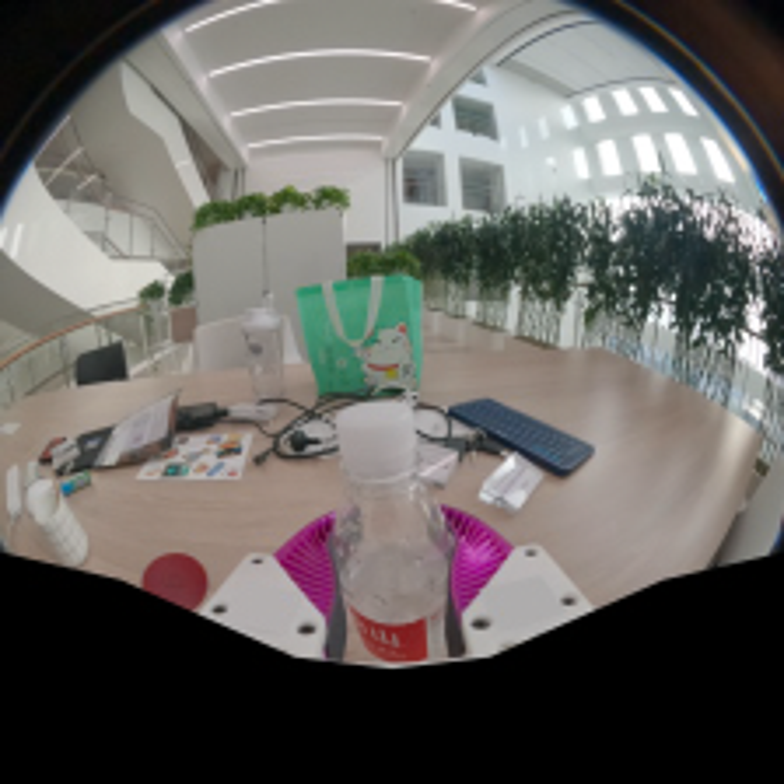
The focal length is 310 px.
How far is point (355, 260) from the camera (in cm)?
264.0
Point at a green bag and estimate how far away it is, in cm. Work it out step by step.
Pixel: (362, 334)
Edges: (304, 338), (416, 330)
Apparent size = √((416 - 304)² + (338 - 330)²) = 112 px
Physical size ≈ 23.5 cm
Depth = focal length · physical size / apparent size = 310 · 23.5 / 112 = 65.0 cm
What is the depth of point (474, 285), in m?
3.521
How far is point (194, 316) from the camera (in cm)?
249.5
